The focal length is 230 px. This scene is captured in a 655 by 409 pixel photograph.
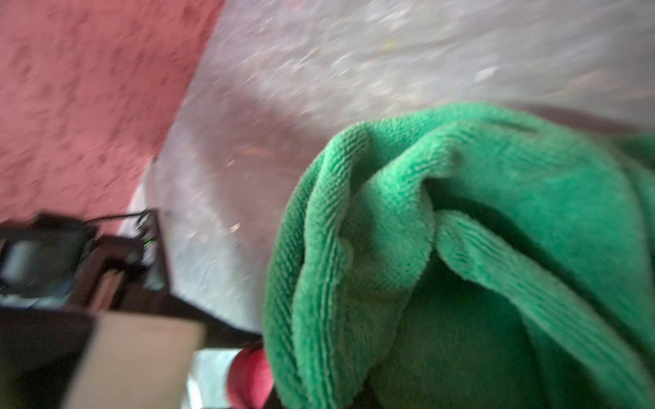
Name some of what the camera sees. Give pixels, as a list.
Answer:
- bunched cloth (461, 247)

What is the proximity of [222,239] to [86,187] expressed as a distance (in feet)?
1.711

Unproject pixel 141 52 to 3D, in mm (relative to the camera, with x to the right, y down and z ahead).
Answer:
(-379, -287, 475)

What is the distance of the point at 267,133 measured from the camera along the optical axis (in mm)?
233

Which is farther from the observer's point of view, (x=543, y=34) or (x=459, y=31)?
(x=459, y=31)

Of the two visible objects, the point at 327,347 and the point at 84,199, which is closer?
the point at 327,347

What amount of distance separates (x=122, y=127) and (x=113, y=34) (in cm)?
16.7

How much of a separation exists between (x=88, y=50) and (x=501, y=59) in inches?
25.79

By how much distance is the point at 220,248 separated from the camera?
24.1 centimetres

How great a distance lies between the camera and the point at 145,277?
126mm

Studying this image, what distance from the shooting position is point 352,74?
0.172 meters

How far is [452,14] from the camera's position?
130mm

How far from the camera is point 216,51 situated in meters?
0.426

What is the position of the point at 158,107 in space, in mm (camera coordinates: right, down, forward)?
(-382, -202, 529)

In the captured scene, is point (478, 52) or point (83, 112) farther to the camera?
point (83, 112)

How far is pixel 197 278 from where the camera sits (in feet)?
0.851

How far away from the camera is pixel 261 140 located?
23.8 cm

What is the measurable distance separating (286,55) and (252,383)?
0.267 m
